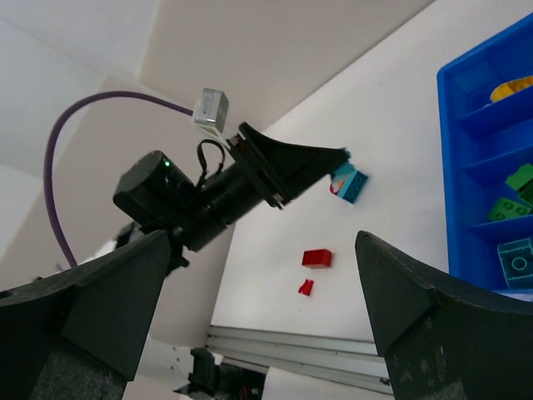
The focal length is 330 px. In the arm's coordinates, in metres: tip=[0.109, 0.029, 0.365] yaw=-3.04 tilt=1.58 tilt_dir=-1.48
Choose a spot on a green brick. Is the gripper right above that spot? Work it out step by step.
Green brick: at (505, 208)
Going straight down, the gripper lands: right of the image
Offset right in the image: about 0.025 m (measured in the arm's xy plane; from this camera angle, the point appears left of the landing spot)
Offset up in the image: about 0.163 m
Image right, in the arm's axes = (cos(yaw), sin(yaw)) = (cos(-3.04), sin(-3.04)) = (-0.995, -0.101)
Image up, in the arm's axes = (-sin(yaw), cos(yaw)) = (0.101, -0.995)
Move = offset right * image right + offset up * image up = 0.025 * (-0.995, -0.101) + 0.163 * (0.101, -0.995) = (-0.008, -0.165) m
Target = tip + move = (0.109, 0.029) + (-0.008, -0.165) = (0.101, -0.136) m
Length of the move = sqrt((-0.008)^2 + (-0.165)^2) = 0.165 m
Lined up (within 0.02 m)? 0.165 >= 0.02, so no
